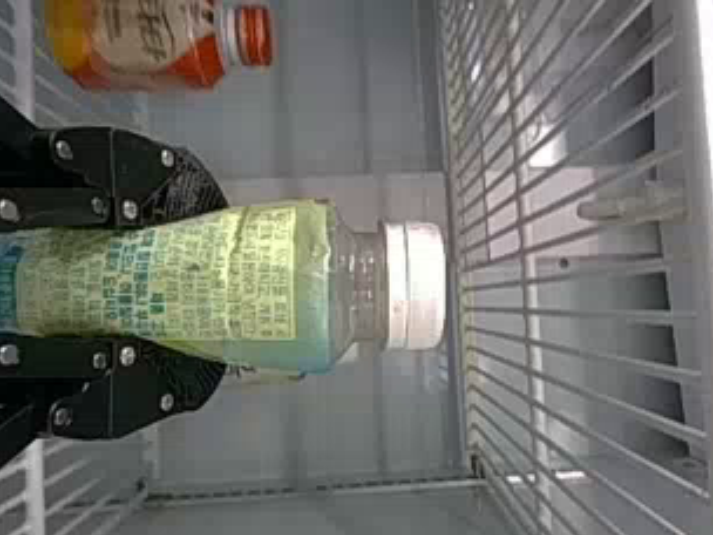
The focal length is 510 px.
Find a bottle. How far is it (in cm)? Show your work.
Location: (127, 43)
Opposite edges: (50, 44), (270, 44)
Apparent span = 270 - 50 = 220 px
Physical span ≈ 12.7 cm
Depth = focal length * physical span / apparent span = 510 * 12.7 / 220 = 29.4 cm
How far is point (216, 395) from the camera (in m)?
0.47
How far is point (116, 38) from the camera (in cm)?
29.7
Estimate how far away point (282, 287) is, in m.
0.14
